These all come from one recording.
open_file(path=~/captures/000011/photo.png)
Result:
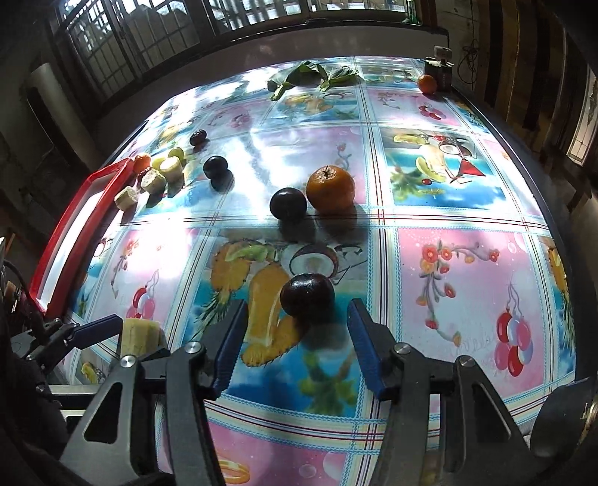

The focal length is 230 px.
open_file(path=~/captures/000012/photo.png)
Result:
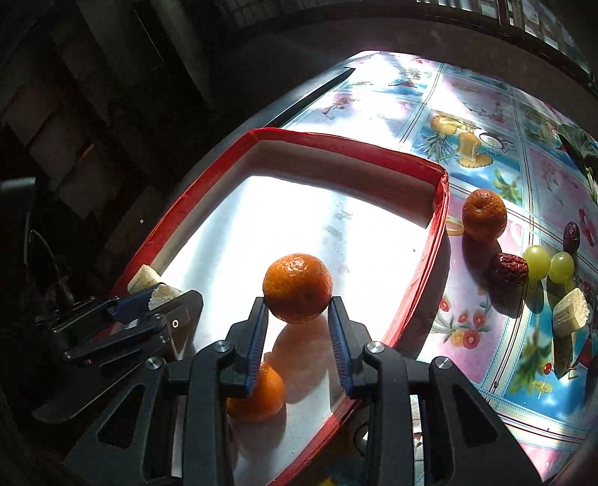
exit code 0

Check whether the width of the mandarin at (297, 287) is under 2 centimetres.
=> Nope.
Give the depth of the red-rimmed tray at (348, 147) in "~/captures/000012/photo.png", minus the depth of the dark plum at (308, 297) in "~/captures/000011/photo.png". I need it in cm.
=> 5.6 centimetres.
